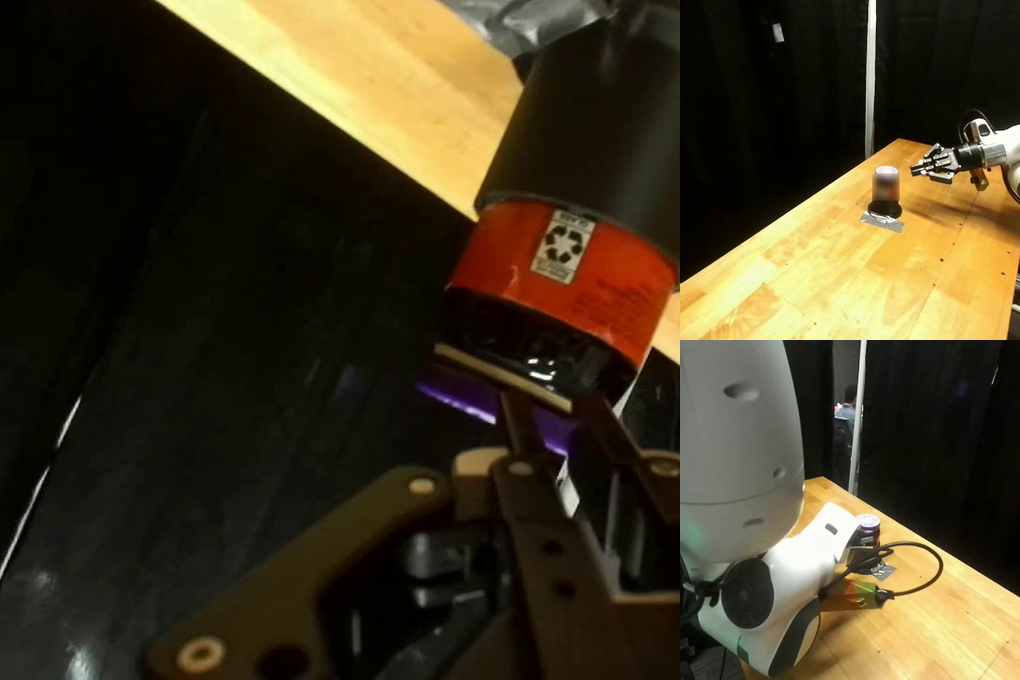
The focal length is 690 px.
Tell me how far into the scene the jar at pixel (x=555, y=306) sits, measured from the camera. Report lengths in mm.

196 millimeters

how far is point (x=467, y=557) from point (x=4, y=448) in real life
Report lengths in mm.

702 millimeters

i need the depth for point (x=548, y=514)
Report lengths in mm.

103 millimeters

